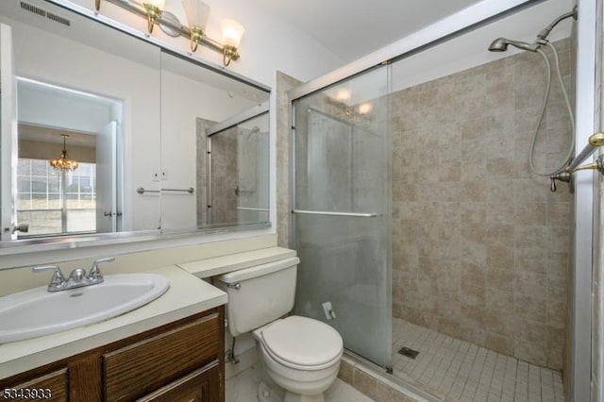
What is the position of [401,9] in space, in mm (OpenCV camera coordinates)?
(686, -1318, 1706)

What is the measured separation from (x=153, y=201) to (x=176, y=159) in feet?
0.84

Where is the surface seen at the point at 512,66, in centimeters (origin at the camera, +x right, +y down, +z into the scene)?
(145, -93, 170)

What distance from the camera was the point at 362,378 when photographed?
56.6 inches

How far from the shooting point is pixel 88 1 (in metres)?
1.07

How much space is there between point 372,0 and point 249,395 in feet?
8.41

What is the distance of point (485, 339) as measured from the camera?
182 cm

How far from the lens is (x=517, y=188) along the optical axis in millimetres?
1694

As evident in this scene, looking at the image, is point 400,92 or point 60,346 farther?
point 400,92

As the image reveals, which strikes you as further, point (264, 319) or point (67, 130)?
point (264, 319)

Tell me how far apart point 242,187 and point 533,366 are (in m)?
2.25

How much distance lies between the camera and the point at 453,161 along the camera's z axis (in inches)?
77.6

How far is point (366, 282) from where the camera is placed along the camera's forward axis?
1538 mm

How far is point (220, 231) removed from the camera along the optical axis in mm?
1491

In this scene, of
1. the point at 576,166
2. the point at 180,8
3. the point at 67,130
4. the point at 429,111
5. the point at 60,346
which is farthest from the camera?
the point at 429,111

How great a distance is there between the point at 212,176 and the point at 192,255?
48 cm

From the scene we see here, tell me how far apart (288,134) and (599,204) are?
1.59m

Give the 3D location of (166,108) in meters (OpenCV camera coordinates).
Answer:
(-0.72, -0.49, 1.32)

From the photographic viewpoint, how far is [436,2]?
5.35 ft

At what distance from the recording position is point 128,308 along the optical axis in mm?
756

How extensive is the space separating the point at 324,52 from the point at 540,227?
209 cm

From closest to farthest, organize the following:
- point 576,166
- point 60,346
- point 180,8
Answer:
point 60,346
point 576,166
point 180,8

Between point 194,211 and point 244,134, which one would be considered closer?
point 194,211
